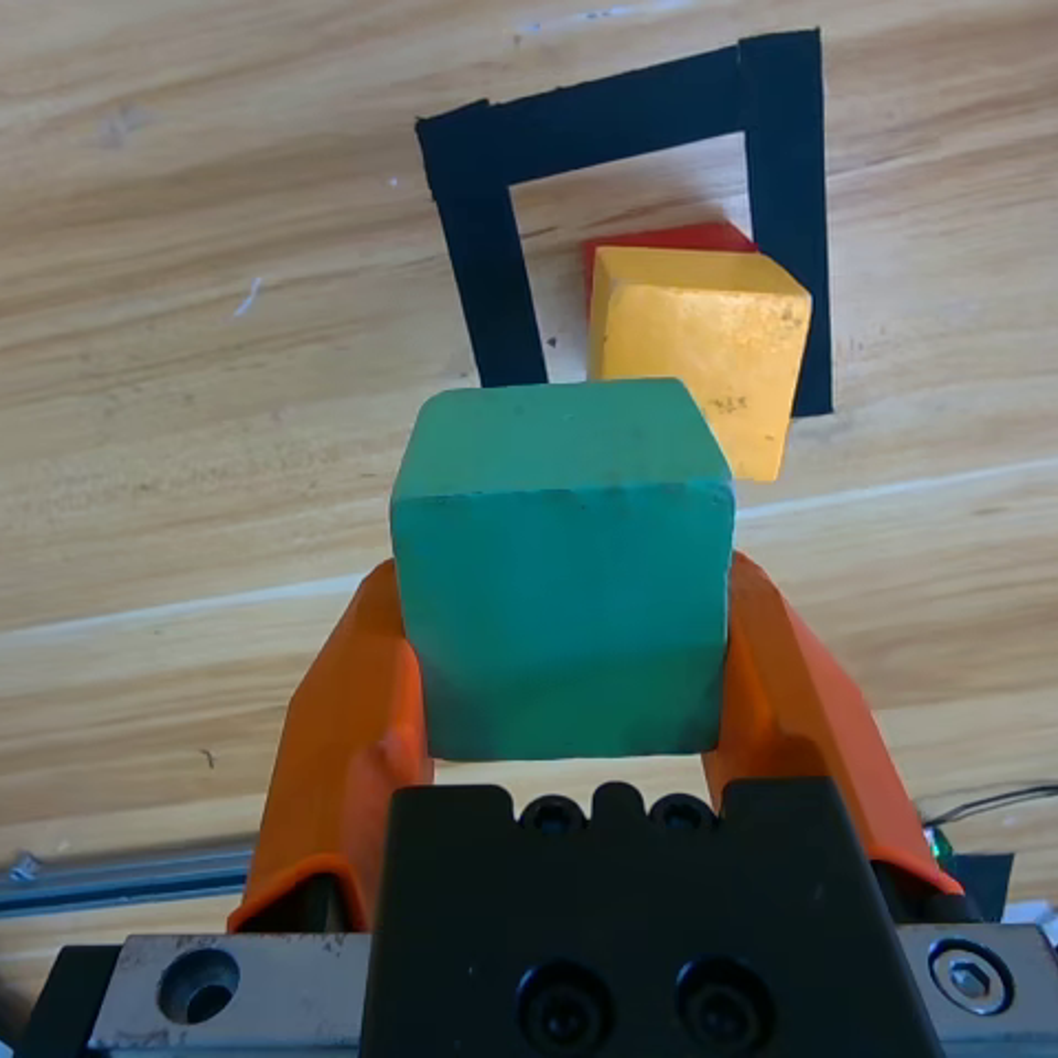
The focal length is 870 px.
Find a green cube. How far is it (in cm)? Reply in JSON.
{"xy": [563, 512], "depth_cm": 10.0}
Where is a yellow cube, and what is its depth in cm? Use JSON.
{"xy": [715, 320], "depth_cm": 16.7}
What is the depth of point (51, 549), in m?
0.29
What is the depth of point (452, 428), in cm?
11.8
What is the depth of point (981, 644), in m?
0.30
